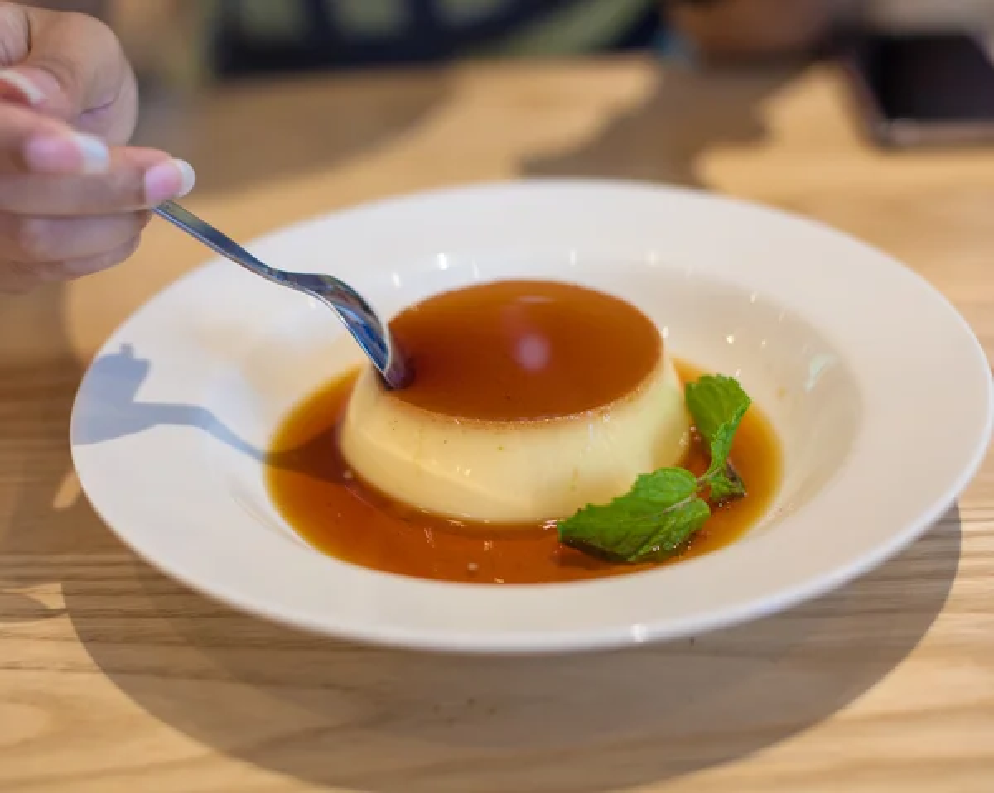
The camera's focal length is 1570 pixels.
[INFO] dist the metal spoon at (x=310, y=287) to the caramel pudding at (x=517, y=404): 5.4cm.
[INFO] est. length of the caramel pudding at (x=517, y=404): 7.9cm.
